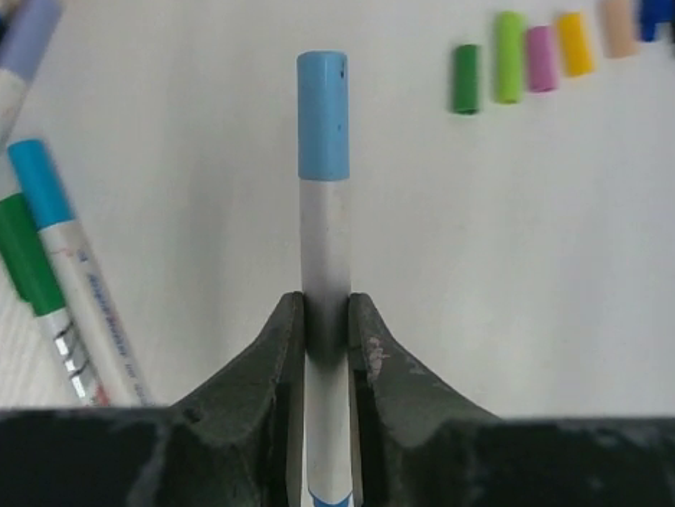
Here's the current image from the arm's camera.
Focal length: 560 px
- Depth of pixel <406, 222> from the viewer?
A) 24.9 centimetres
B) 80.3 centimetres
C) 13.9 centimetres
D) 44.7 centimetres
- A)
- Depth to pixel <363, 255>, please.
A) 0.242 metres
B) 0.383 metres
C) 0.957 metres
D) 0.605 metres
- A)
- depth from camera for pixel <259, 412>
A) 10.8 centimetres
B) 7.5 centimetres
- B)
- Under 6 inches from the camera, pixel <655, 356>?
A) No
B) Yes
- A)
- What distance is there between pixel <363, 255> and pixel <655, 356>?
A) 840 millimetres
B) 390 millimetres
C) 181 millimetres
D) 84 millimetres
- C)
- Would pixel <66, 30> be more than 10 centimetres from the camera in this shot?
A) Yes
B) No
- A)
